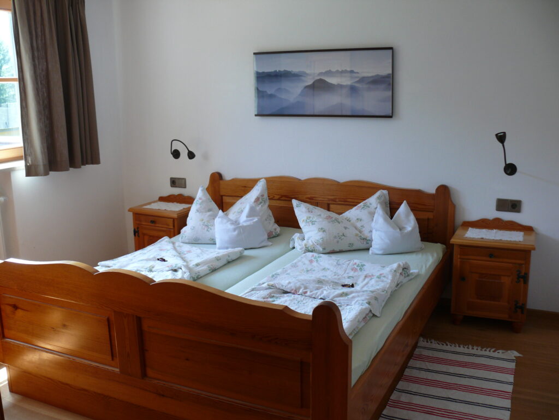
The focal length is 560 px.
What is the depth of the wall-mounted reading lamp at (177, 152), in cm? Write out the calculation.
Opposite edges: (170, 153), (195, 153)
True size ≈ 19.8 cm
Size in pixels = 195 - 170 = 25 px
Distance from the camera = focal length * true size / size in pixels = 560 * 19.8 / 25 = 443.5 cm
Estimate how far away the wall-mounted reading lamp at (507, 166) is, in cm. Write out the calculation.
Opposite edges: (501, 131), (511, 176)
True size ≈ 27.9 cm
Size in pixels = sqrt((511 - 501)^2 + (176 - 131)^2) = 46 px
Distance from the camera = focal length * true size / size in pixels = 560 * 27.9 / 46 = 339.7 cm
